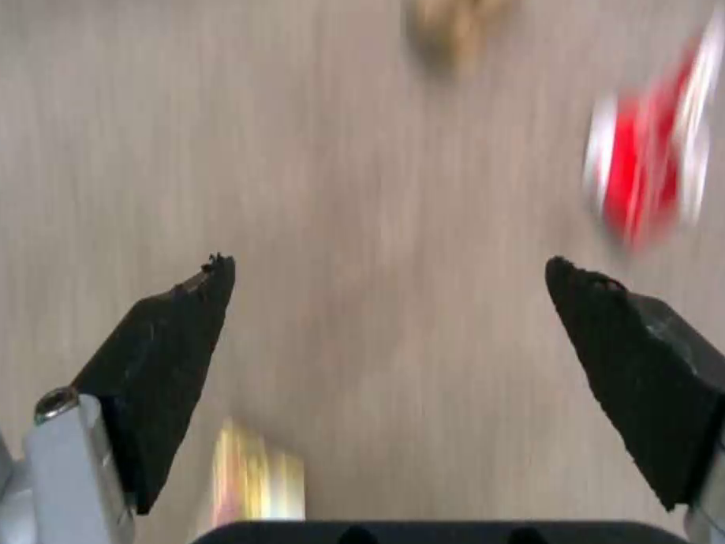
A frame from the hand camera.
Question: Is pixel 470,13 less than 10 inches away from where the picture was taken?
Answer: No

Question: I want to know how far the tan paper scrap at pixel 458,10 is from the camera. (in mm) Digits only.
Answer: 358

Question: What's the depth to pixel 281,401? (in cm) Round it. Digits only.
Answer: 24

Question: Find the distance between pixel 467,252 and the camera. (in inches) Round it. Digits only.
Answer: 12

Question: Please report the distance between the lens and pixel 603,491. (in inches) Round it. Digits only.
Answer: 11

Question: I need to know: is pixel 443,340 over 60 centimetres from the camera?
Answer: No

